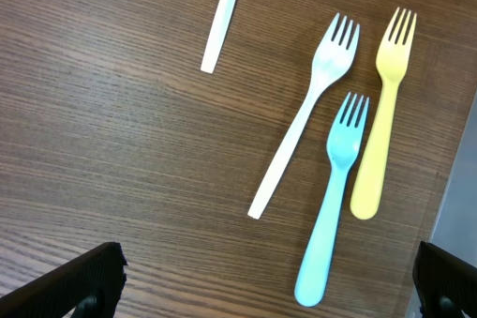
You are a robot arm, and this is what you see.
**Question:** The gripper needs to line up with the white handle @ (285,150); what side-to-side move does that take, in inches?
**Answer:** right 0.5 inches

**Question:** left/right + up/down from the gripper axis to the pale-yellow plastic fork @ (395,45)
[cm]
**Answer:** right 9.7 centimeters, up 4.2 centimeters

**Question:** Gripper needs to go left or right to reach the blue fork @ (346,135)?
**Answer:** right

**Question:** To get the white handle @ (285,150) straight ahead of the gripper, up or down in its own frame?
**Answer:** down

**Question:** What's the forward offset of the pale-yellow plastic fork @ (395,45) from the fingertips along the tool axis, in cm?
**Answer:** approximately 17.4 centimeters

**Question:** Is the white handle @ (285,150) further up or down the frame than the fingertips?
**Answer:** up

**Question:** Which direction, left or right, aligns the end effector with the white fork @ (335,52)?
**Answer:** right

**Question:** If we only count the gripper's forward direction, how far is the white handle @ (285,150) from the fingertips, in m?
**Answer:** approximately 0.132 meters

